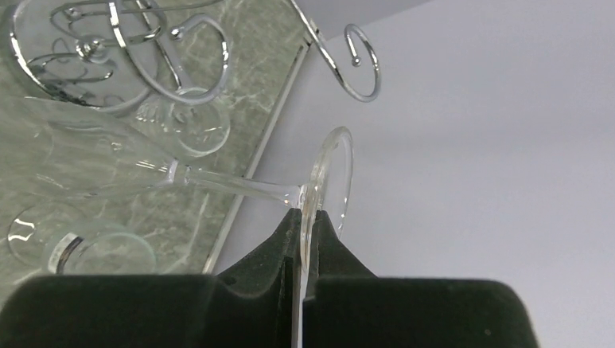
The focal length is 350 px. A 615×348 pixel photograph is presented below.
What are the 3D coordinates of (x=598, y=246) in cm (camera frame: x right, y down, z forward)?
(22.6, 5.6, 25.5)

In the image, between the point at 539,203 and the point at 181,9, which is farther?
the point at 181,9

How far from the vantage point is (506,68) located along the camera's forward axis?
1.270 feet

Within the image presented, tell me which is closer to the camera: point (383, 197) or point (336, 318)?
point (336, 318)

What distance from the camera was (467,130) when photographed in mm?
380

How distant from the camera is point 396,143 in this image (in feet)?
1.441

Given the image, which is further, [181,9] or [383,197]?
[181,9]

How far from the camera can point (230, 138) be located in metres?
0.534

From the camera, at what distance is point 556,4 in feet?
1.263

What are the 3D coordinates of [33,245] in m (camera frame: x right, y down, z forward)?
(-0.283, 0.074, 0.364)

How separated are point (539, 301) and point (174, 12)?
0.528 m

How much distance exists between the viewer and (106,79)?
0.396 metres

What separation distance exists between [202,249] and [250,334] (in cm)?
47.7

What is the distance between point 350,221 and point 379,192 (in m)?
0.050

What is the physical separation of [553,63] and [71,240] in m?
0.460

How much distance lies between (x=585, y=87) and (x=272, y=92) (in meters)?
0.432

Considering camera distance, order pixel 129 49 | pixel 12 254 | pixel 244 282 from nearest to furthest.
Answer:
pixel 244 282 → pixel 12 254 → pixel 129 49

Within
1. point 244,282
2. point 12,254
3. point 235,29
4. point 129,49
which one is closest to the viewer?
point 244,282

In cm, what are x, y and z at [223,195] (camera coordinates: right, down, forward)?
(-12.5, 3.2, 52.1)

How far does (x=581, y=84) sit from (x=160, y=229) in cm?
50.4

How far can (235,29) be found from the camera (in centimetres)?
54.4

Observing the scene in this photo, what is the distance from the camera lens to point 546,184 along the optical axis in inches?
11.84

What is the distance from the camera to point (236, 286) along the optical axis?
0.072 meters
